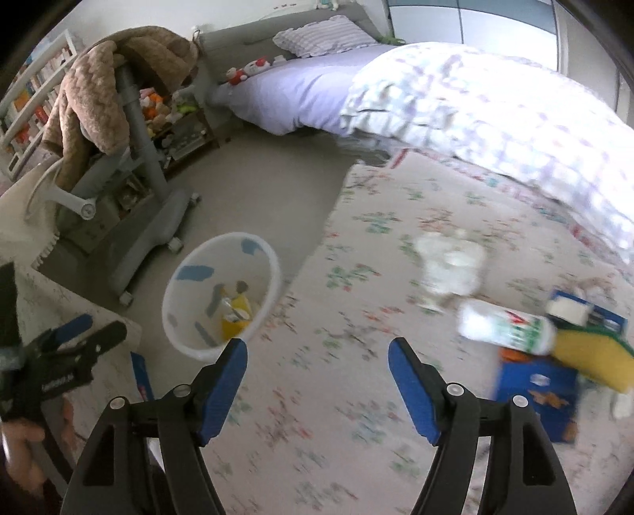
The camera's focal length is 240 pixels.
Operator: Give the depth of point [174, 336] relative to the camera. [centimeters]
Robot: 27.6 cm
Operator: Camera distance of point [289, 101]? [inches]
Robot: 27.4 in
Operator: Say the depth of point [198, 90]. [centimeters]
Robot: 107.1 cm
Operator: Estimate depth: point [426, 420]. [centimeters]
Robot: 6.6 cm
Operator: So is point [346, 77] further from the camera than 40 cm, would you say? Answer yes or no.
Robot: Yes
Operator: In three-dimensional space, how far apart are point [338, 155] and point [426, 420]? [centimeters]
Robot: 106.2 cm
